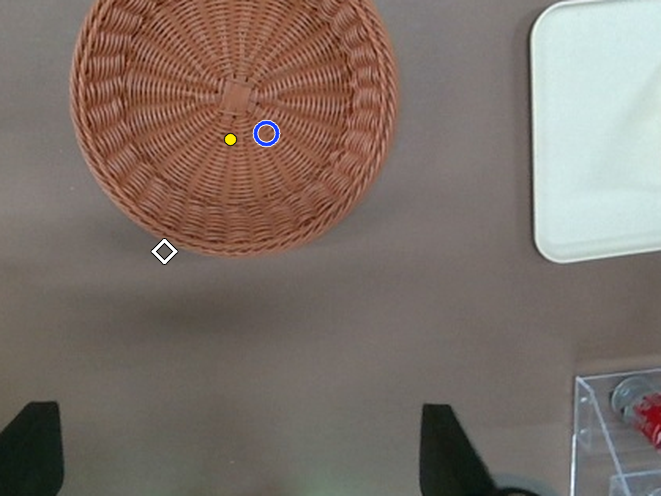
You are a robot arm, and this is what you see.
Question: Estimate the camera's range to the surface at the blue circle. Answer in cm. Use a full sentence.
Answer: The depth of the surface at the blue circle is 59.0 cm.

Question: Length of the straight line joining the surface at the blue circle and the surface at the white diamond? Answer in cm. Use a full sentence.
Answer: The distance from the surface at the blue circle to the surface at the white diamond is 16.5 cm.

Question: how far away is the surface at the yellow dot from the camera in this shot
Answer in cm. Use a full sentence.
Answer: Along the camera's viewing axis, the surface at the yellow dot is 58.9 cm out.

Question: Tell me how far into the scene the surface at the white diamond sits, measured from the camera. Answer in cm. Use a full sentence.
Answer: Looking through the camera, the surface at the white diamond is about 62.8 cm away.

